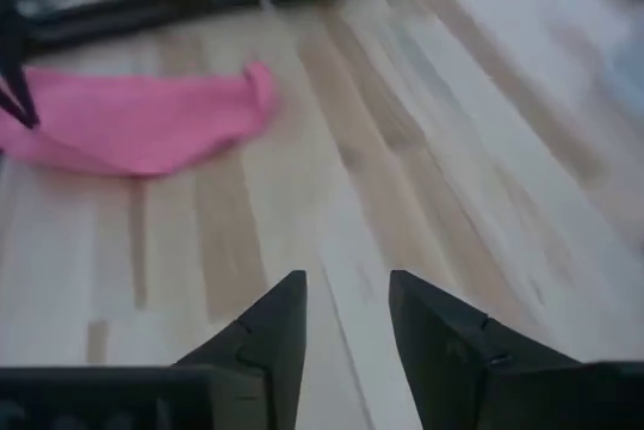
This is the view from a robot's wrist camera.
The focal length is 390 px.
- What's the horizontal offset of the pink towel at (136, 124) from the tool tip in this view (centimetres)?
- 18.4cm left to line up with the pink towel at (136, 124).
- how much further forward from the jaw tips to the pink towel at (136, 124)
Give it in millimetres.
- Around 287mm to go.
